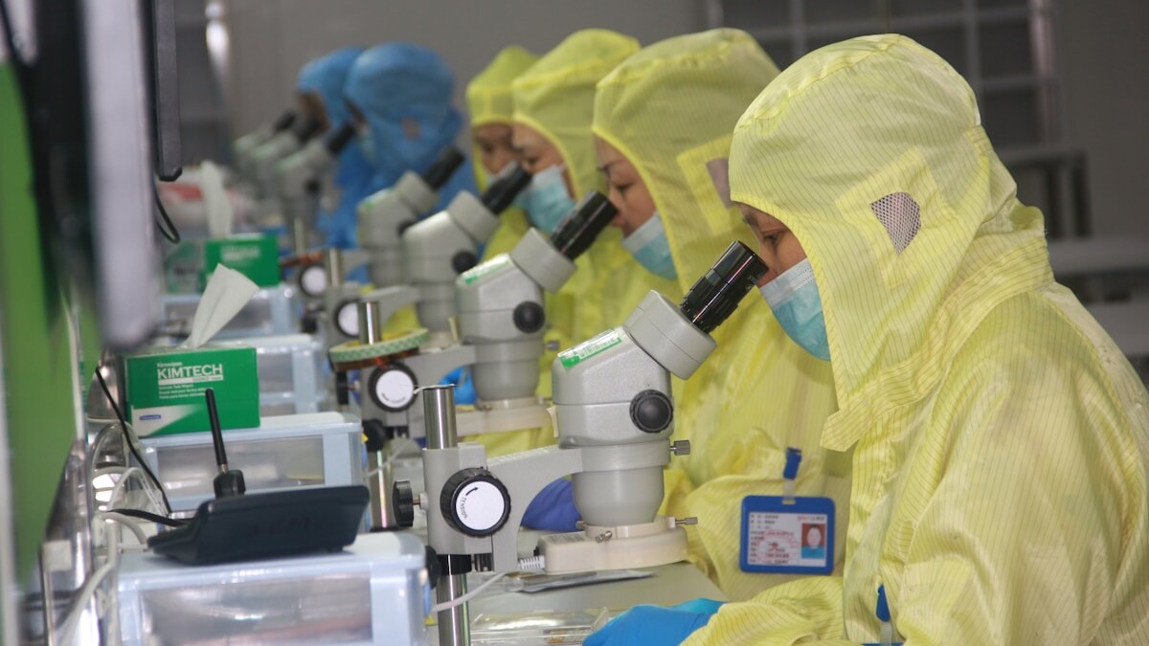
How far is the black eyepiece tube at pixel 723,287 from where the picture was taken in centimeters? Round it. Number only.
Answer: 182
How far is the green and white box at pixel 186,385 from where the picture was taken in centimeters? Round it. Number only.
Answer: 198
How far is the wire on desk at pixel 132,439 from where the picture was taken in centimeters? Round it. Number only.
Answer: 193
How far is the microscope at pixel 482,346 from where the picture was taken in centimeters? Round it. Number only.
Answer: 242
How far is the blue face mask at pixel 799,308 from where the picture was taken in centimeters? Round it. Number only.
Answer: 186
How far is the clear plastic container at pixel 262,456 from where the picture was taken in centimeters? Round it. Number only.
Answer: 196
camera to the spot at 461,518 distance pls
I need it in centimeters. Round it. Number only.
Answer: 170
